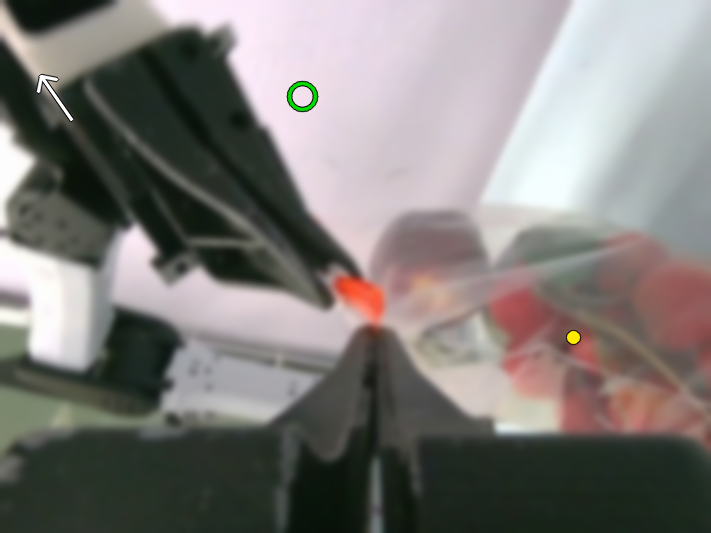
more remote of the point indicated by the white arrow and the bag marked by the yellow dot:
the bag marked by the yellow dot
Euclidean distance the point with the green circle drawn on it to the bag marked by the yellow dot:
54.3 cm
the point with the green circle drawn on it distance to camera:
68.9 cm
